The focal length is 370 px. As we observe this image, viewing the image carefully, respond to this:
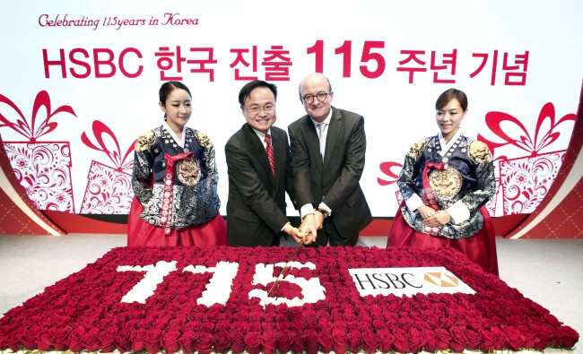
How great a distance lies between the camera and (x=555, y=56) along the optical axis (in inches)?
120

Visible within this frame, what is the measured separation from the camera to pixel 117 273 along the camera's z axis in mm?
1385

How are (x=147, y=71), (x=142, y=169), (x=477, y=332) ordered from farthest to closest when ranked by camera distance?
(x=147, y=71) → (x=142, y=169) → (x=477, y=332)

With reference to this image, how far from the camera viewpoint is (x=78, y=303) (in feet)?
3.86

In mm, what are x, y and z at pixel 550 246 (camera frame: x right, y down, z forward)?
(2331, 622, 3295)

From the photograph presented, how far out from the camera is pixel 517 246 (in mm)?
3299

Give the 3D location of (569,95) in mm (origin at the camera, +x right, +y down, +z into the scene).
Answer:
(2354, -692, 3102)

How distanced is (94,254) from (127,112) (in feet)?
4.11

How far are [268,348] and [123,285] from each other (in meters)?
0.63

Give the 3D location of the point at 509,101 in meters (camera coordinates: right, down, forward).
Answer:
(1.87, -0.65, 3.13)

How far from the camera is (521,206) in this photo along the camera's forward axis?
11.0 feet

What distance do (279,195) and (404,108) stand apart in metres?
1.70

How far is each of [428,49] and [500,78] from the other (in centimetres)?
67

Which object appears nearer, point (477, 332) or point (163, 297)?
point (477, 332)

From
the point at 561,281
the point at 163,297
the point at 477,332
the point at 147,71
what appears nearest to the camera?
the point at 477,332

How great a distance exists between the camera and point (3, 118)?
10.7 ft

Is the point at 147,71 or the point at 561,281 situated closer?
the point at 561,281

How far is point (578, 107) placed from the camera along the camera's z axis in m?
3.10

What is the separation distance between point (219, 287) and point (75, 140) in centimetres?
273

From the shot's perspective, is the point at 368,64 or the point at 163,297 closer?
the point at 163,297

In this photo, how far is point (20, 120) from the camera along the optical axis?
3.26 m

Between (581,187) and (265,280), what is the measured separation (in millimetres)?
3334

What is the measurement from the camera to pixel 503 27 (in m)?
3.01
